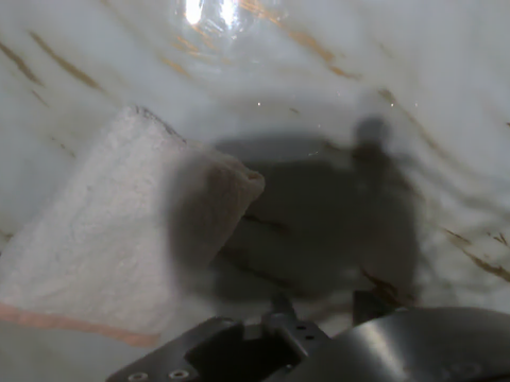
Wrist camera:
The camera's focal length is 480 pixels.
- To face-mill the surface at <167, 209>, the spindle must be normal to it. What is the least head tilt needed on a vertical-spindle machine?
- 26 deg
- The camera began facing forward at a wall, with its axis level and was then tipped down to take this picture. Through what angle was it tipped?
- 75 deg
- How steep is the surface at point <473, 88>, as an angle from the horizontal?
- 0 deg
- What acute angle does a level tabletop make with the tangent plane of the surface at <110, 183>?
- 5 deg
